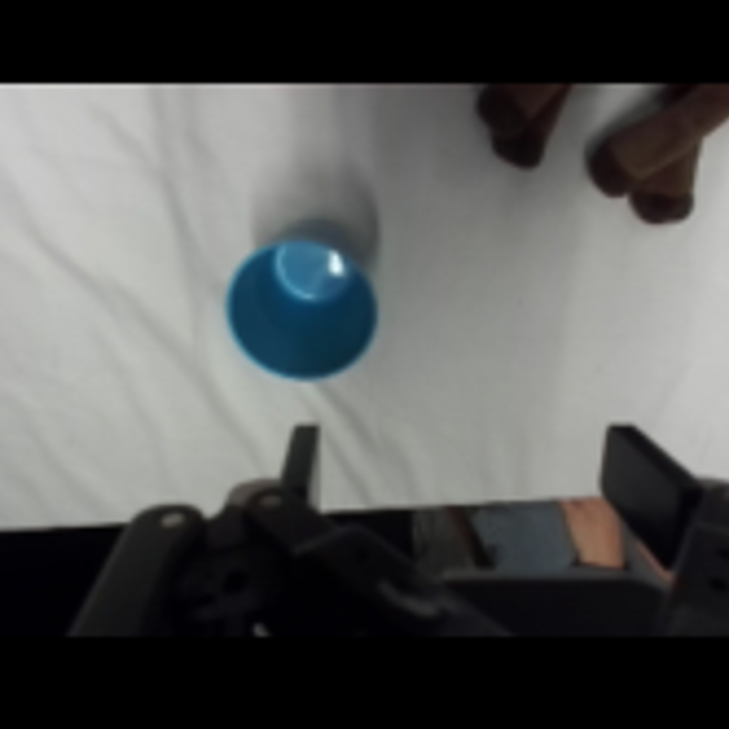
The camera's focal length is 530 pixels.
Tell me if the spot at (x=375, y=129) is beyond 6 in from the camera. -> yes
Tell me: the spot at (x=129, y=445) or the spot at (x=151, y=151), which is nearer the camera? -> the spot at (x=151, y=151)
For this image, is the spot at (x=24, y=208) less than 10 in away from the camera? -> no
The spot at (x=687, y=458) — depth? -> 16.6 in
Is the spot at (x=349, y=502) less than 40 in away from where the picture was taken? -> yes
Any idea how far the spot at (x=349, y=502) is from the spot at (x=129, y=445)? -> 7.2 in
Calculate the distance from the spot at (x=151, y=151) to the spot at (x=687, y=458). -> 17.6 in
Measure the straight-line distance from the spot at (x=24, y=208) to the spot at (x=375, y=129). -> 8.9 in
